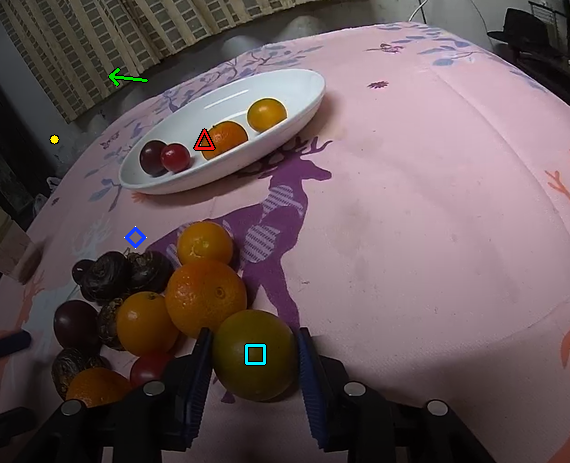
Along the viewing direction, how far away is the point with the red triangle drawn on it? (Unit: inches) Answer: about 9.5 inches
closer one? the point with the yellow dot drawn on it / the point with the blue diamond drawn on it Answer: the point with the blue diamond drawn on it
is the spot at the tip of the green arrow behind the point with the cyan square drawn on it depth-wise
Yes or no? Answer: yes
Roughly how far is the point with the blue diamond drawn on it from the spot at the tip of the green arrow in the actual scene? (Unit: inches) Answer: about 40.1 inches
